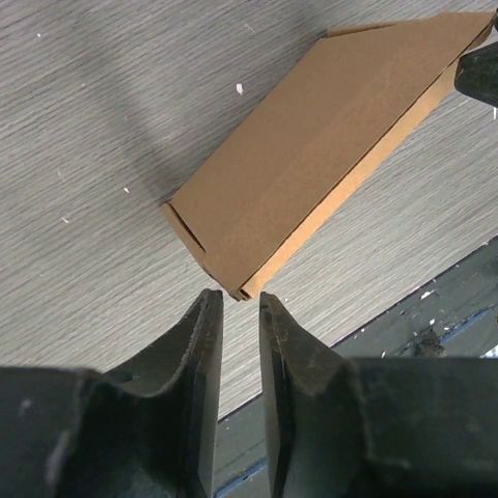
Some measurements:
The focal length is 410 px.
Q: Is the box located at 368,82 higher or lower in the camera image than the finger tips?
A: higher
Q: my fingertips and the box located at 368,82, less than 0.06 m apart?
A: no
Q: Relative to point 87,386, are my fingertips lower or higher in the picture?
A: higher
